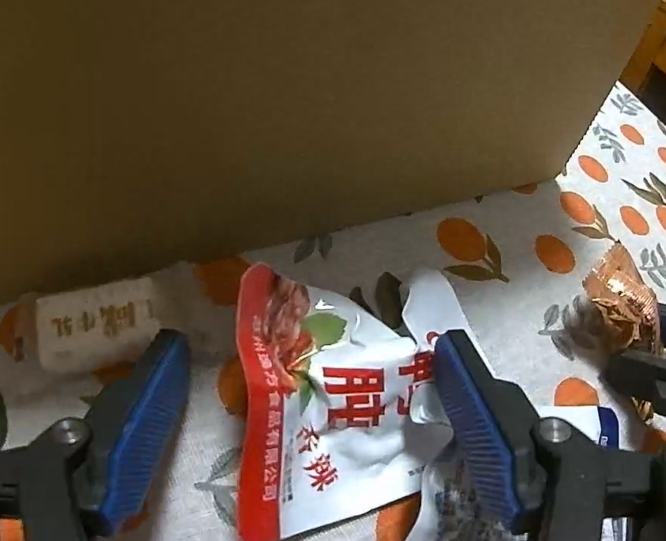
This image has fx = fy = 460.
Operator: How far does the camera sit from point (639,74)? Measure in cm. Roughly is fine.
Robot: 99 cm
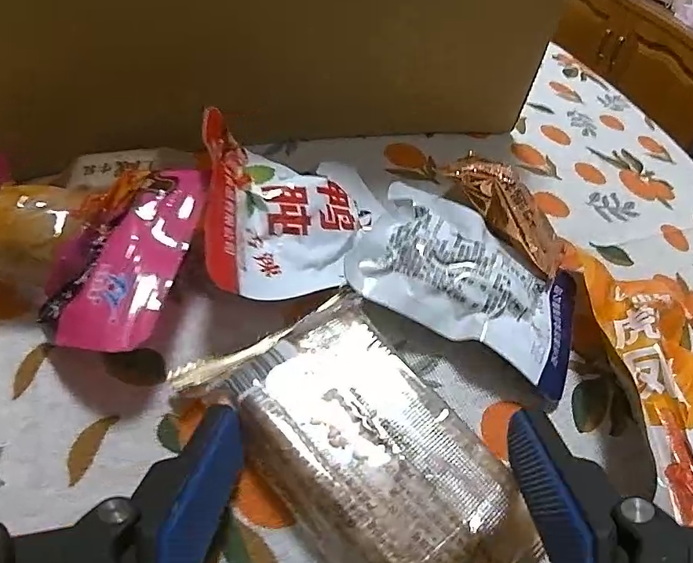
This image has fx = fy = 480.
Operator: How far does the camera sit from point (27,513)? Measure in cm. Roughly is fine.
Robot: 10 cm
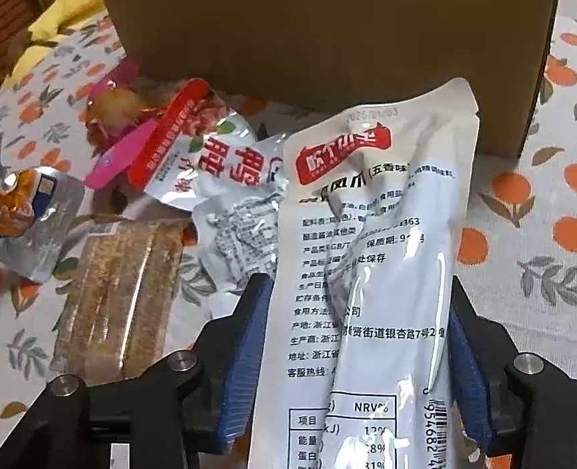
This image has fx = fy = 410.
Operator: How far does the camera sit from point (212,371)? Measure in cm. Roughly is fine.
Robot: 8 cm
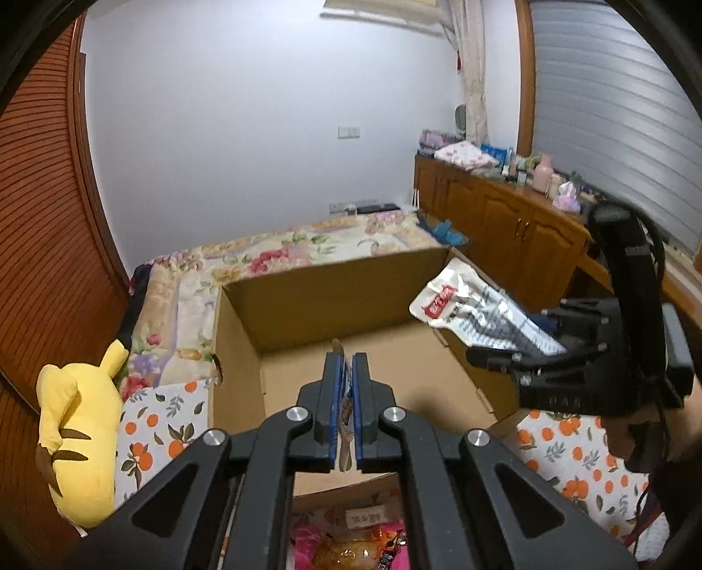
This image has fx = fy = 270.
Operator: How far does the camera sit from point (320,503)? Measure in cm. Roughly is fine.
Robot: 16 cm
